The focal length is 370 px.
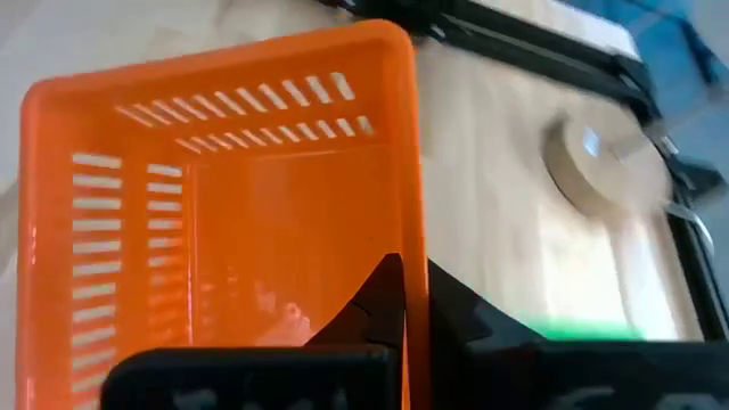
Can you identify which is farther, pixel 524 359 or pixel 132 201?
pixel 132 201

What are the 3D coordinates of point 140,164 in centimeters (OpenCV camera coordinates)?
(-9.7, -1.7, 15.3)

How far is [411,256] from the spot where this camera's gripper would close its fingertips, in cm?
2.9

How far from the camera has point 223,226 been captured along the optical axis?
169mm

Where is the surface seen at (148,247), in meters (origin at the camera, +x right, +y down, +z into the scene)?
(-0.093, 0.018, 0.153)

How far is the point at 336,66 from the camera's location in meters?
0.107

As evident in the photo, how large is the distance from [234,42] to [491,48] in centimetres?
26.9

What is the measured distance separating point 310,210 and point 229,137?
0.046 metres

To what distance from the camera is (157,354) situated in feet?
0.113

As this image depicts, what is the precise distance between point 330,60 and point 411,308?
70mm

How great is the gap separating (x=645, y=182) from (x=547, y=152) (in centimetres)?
9.6

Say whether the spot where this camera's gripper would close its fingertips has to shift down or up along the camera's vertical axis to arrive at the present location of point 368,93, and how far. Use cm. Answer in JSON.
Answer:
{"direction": "up", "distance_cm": 5.5}

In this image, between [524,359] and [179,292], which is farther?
[179,292]

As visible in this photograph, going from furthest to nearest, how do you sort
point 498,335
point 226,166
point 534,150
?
point 534,150 → point 226,166 → point 498,335

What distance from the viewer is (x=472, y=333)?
0.062 m

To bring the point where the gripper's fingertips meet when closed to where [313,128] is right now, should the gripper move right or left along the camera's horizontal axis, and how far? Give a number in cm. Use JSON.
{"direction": "left", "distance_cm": 3.4}

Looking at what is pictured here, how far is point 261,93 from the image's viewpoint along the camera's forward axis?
12.3 cm

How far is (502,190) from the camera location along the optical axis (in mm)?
346

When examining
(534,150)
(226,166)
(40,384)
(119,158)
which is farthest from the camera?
(534,150)

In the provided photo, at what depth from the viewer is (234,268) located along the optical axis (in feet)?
0.546

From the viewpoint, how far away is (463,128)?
1.184 feet

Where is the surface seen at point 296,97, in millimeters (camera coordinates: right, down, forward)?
(-25, -37, 125)

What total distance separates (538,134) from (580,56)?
14.6 cm

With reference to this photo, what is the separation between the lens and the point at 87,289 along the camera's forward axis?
13.0 cm

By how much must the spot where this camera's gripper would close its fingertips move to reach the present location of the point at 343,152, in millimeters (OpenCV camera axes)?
(-23, -42, 54)

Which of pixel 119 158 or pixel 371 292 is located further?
pixel 119 158
